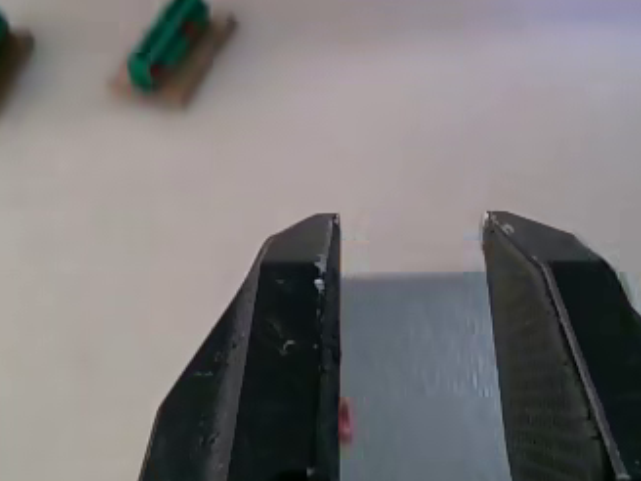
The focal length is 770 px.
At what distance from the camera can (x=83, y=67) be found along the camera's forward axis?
0.943 feet

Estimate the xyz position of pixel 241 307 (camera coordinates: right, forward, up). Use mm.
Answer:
(-8, 75, -6)

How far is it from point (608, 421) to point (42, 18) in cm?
29.3

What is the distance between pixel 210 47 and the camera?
0.286 metres

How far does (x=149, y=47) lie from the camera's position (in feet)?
0.881

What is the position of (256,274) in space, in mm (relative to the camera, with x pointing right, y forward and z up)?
(-6, 78, -3)

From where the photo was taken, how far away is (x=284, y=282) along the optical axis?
76mm

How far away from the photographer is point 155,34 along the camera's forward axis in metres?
0.269

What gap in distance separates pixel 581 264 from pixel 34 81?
0.253 metres

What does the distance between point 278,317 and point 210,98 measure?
8.66 inches

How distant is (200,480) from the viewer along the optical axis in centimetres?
6.2

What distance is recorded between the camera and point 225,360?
0.071 metres

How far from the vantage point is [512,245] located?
85 millimetres

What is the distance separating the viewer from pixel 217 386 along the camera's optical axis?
0.069m

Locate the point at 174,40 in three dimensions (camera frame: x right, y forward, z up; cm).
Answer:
(-5.3, 27.7, 7.3)

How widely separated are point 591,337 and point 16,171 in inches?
9.16
